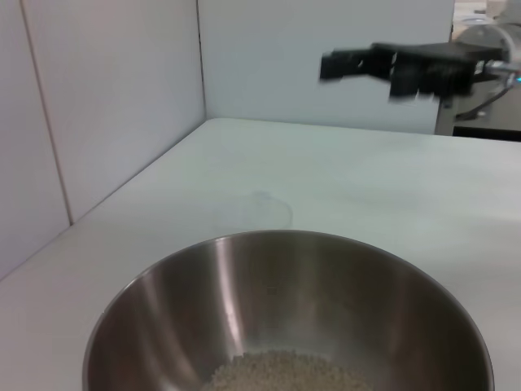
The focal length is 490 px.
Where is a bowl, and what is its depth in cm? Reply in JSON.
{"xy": [284, 284], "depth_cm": 40.1}
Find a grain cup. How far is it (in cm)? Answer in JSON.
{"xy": [261, 208], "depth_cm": 60.6}
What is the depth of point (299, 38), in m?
0.80
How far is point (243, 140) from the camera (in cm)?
80.6
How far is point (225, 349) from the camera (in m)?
0.39
